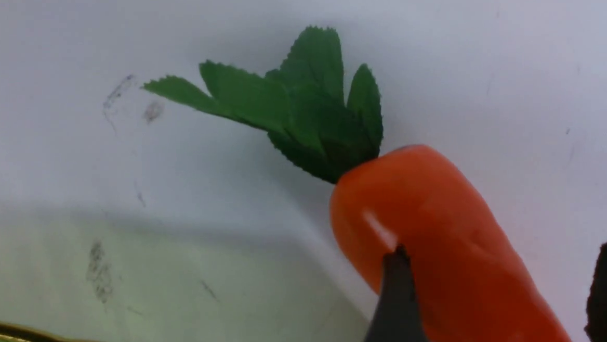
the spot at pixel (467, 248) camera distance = 0.125 meters
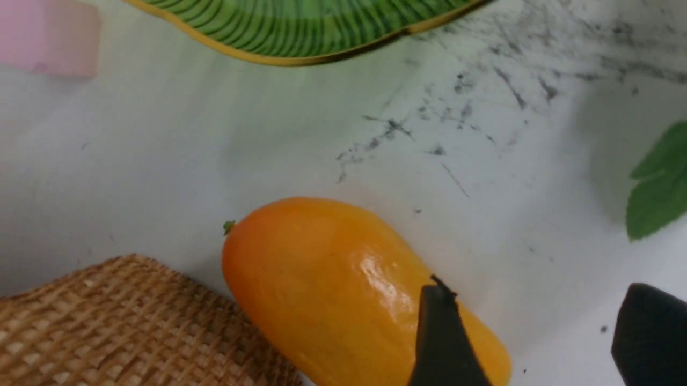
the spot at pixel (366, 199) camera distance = 0.220 meters
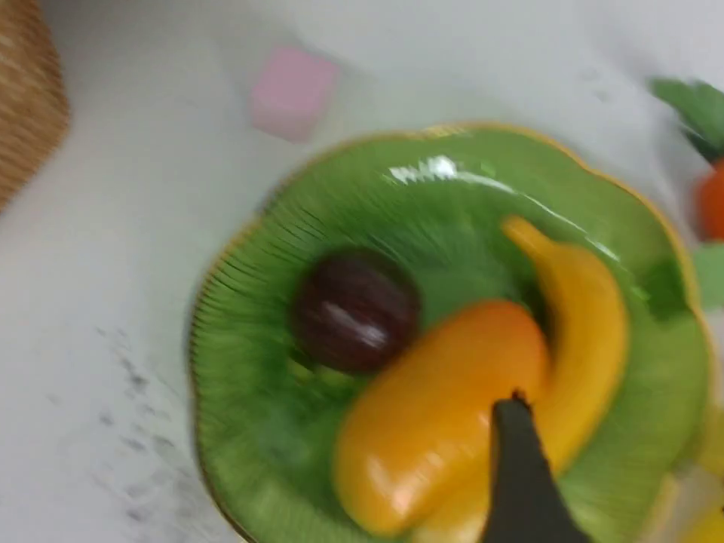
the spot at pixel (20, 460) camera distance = 0.316 meters
